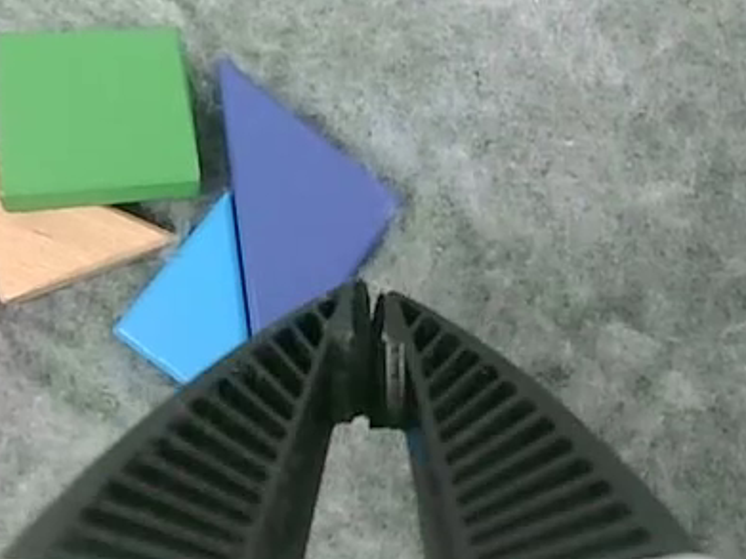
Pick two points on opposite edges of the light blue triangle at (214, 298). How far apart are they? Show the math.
Physical size ≈ 1.9 cm
Edges: (168, 261), (247, 325)
Size in the image = sqrt((247 - 168)^2 + (325 - 261)^2) = 102 px
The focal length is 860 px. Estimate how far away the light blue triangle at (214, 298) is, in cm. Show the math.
Depth = focal length * physical size / size in the image = 860 * 1.9 / 102 = 16.0 cm
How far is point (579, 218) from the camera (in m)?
0.190
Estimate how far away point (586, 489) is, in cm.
8.8
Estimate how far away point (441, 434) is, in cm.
10.0
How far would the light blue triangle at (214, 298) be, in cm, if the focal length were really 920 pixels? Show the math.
Depth = focal length * physical size / size in the image = 920 * 1.9 / 102 = 17.1 cm
